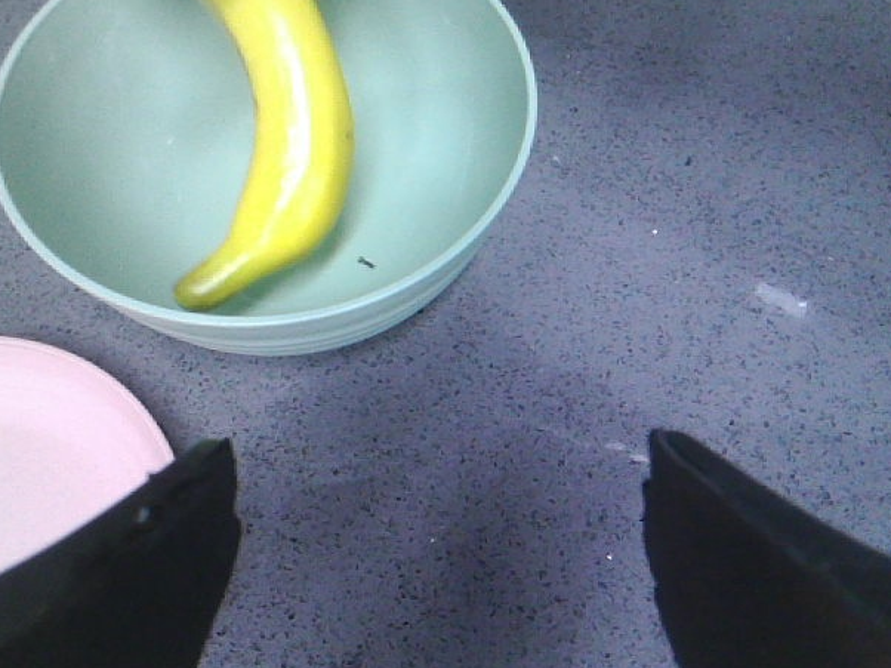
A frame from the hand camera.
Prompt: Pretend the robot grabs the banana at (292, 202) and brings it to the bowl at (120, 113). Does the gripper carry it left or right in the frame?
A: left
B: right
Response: A

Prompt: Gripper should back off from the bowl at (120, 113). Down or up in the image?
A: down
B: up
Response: A

